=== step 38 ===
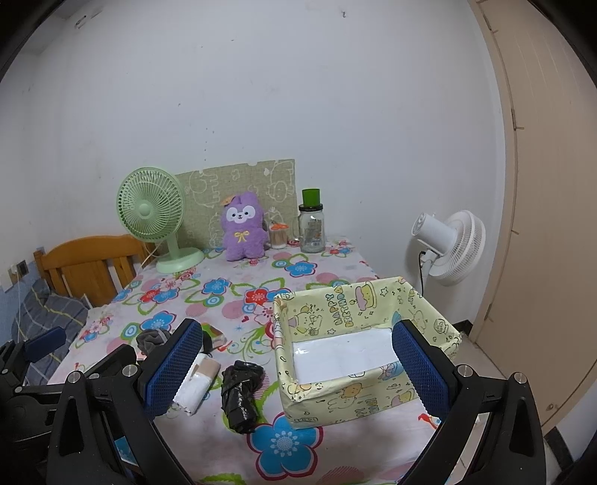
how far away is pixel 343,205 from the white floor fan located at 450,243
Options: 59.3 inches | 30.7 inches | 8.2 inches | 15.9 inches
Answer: 15.9 inches
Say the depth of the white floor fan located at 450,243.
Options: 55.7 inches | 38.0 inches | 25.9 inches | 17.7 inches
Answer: 25.9 inches
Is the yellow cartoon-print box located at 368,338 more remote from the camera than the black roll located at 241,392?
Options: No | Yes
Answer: Yes
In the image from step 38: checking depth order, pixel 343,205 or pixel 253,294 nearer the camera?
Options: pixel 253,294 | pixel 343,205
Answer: pixel 253,294
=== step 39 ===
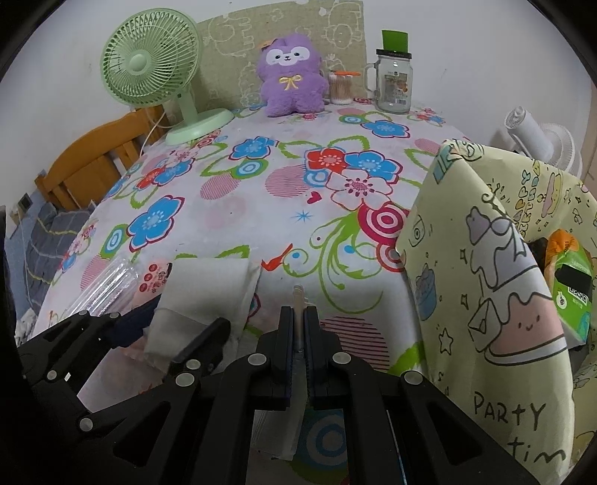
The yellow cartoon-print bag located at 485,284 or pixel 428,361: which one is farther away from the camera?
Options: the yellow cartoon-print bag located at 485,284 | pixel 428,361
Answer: pixel 428,361
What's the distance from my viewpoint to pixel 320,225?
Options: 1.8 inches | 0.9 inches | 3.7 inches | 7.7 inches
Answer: 7.7 inches
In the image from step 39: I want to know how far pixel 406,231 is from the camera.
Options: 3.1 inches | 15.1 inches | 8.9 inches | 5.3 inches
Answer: 5.3 inches
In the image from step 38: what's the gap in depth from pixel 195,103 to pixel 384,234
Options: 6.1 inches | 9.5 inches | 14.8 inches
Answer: 9.5 inches
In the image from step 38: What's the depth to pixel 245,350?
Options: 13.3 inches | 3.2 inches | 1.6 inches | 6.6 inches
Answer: 13.3 inches
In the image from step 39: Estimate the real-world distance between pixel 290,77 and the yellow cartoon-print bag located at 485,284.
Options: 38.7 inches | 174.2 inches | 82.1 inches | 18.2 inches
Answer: 18.2 inches
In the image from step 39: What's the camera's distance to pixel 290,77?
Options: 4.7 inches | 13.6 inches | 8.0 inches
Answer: 13.6 inches
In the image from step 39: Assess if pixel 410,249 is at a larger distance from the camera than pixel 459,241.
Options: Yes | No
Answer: Yes
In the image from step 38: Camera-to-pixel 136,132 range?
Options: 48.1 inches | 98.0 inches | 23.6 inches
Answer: 23.6 inches
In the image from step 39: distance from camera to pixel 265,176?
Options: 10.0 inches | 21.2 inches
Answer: 10.0 inches
